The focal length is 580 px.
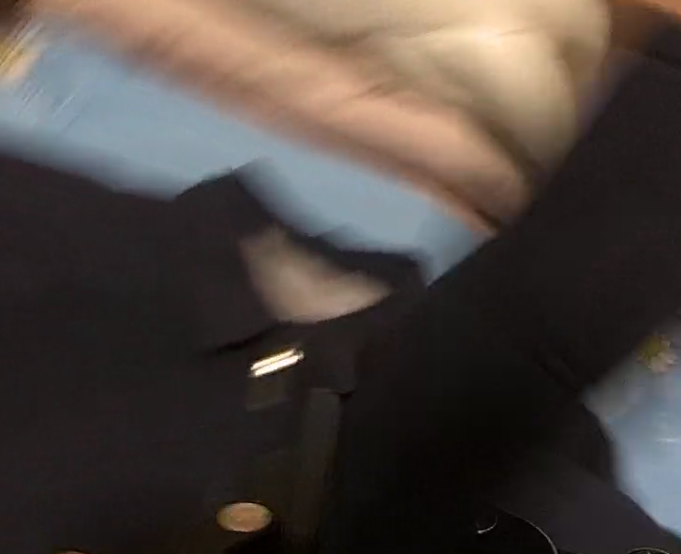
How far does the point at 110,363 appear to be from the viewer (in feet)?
0.855

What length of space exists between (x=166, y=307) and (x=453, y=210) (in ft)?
0.797

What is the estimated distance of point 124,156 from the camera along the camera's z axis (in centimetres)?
38.1

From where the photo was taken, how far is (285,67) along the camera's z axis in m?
0.382

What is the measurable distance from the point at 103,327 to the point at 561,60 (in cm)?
35.9

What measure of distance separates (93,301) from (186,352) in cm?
5.7

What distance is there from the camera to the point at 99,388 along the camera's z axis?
25.1 centimetres

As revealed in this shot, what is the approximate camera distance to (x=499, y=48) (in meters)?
0.368

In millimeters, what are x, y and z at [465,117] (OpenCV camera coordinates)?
(87, -111, 384)

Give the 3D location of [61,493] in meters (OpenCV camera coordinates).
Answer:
(-0.119, 0.092, 0.211)

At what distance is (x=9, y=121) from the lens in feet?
1.189

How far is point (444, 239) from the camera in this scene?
42.9cm

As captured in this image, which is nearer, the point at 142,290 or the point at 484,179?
the point at 142,290

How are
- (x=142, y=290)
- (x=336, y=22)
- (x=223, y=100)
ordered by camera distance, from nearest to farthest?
(x=142, y=290)
(x=336, y=22)
(x=223, y=100)

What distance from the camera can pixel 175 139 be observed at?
407mm

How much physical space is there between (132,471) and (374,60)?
0.292 metres

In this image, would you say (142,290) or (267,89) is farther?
(267,89)
